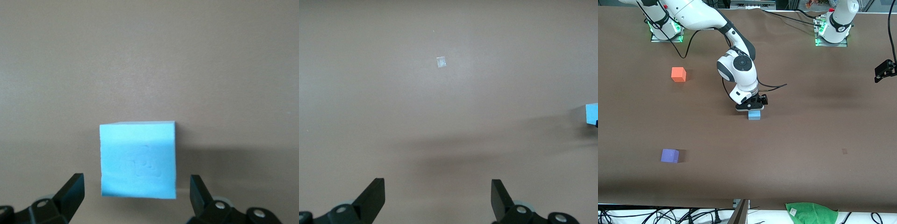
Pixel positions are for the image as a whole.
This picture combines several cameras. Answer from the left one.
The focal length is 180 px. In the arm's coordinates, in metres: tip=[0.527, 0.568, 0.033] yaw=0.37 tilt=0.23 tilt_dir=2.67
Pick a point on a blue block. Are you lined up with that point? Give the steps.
Blue block: at (138, 159)
Where the gripper would land: (138, 178)
Gap right in the image ≈ 0.004 m
Gap up in the image ≈ 0.022 m
Image right, in the arm's axes = (cos(yaw), sin(yaw)) = (cos(0.37), sin(0.37)) = (0.932, 0.362)
Image up, in the arm's axes = (-sin(yaw), cos(yaw)) = (-0.362, 0.932)
Move = gap right × image right + gap up × image up = 0.004 × (0.932, 0.362) + 0.022 × (-0.362, 0.932) = (-0.004, 0.022) m
Target = tip + move = (0.527, 0.568) + (-0.004, 0.022) = (0.523, 0.590) m
Distance to move = √((-0.004)² + 0.022²) = 0.022 m
Lined up (within 0.02 m)? 0.022 ≥ 0.02, so no
